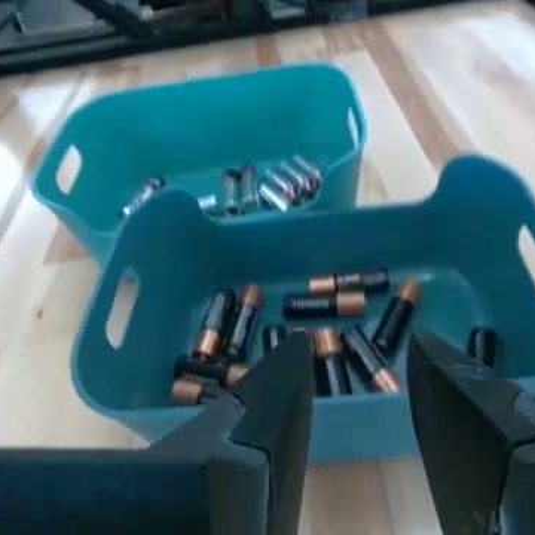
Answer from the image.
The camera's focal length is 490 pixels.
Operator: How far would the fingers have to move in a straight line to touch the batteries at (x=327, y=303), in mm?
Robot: 176 millimetres.
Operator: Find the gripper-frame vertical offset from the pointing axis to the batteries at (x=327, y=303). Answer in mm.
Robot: Down: 62 millimetres.
